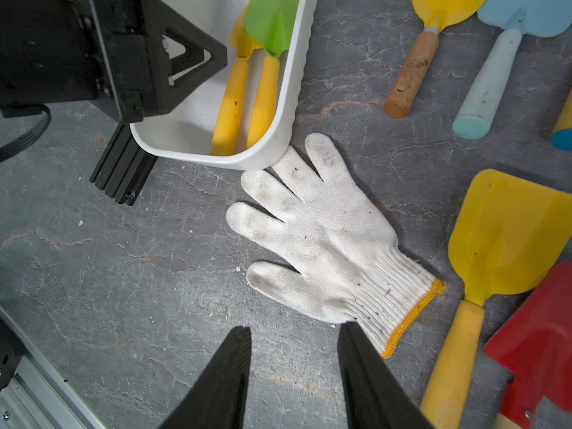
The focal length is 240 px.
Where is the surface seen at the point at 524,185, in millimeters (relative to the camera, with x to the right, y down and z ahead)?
(195, -22, 188)

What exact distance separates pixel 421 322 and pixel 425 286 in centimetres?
3.3

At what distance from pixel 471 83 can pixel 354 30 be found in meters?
0.132

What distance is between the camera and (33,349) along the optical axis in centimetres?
33.0

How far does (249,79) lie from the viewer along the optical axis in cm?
27.8

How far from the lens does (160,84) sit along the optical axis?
16.6 centimetres

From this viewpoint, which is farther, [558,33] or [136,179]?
[136,179]

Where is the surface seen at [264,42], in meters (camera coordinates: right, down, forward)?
(-0.023, -0.171, 0.252)

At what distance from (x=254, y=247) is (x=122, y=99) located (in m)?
0.164

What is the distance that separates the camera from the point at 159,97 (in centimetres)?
16.9

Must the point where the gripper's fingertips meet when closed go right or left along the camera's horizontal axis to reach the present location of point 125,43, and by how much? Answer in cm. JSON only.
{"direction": "left", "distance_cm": 9.5}

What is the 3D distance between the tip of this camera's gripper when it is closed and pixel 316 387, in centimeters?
16.9

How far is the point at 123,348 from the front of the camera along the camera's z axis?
292 millimetres

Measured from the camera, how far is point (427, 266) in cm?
21.6

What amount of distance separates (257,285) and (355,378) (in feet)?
0.577

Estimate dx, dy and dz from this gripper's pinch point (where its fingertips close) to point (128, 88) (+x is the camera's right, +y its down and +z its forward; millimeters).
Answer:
(-99, -119, 50)

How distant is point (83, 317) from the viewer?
0.314 metres

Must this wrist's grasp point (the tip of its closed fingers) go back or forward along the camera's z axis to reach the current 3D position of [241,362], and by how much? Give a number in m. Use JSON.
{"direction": "back", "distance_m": 0.018}

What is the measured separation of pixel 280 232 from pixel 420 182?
14.4 cm

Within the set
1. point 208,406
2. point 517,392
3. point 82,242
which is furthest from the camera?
point 82,242

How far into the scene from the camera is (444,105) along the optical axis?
226 millimetres

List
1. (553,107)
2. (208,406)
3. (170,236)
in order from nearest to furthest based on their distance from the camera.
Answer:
(208,406)
(553,107)
(170,236)

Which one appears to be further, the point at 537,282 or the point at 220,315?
the point at 220,315

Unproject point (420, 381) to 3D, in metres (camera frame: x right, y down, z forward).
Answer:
(0.117, 0.135, 0.208)

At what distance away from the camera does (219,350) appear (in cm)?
7.5

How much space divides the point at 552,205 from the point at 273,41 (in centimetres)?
28.9

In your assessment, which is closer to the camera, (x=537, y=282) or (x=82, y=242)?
(x=537, y=282)
